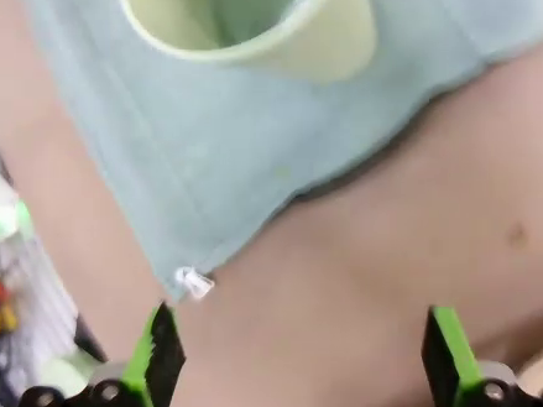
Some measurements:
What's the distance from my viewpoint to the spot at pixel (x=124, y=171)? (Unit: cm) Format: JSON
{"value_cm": 35.1}

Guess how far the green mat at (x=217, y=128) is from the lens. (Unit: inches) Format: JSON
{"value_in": 12.1}

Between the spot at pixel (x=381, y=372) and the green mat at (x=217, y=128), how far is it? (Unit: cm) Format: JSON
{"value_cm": 21.0}

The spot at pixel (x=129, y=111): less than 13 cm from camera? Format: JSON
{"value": false}

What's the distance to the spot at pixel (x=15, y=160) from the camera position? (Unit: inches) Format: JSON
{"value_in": 16.1}

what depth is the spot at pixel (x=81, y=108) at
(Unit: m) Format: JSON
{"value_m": 0.363}

